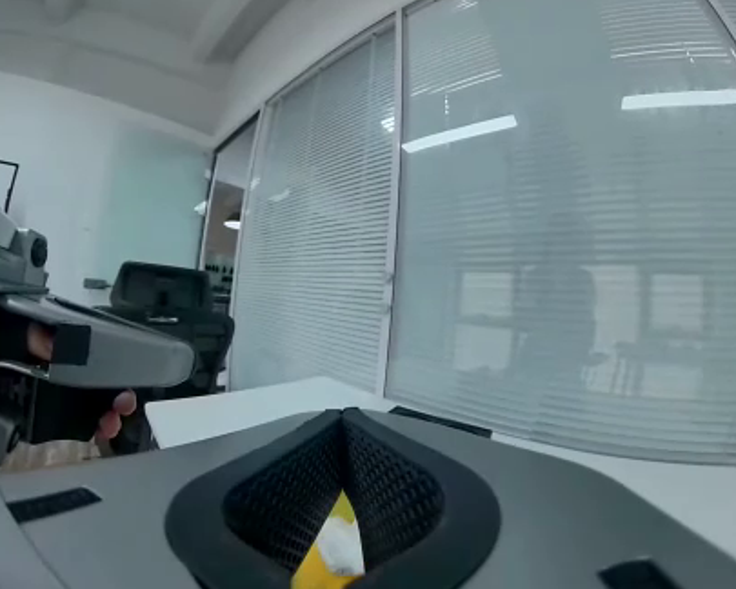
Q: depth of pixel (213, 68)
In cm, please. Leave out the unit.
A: 191.4
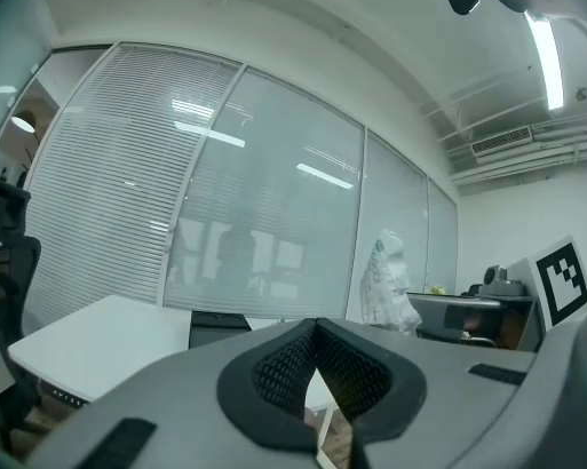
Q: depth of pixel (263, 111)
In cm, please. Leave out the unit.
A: 95.4
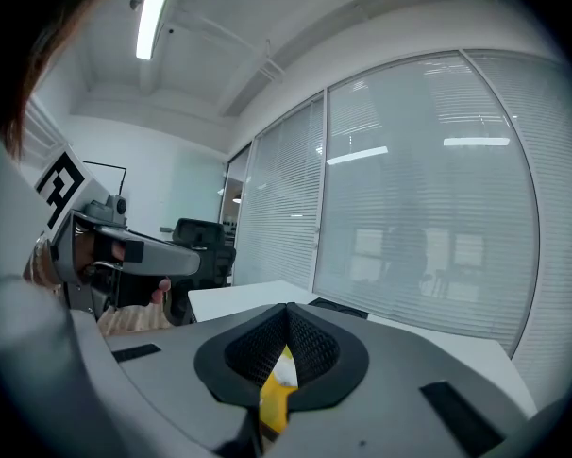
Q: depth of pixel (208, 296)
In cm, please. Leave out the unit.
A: 55.7
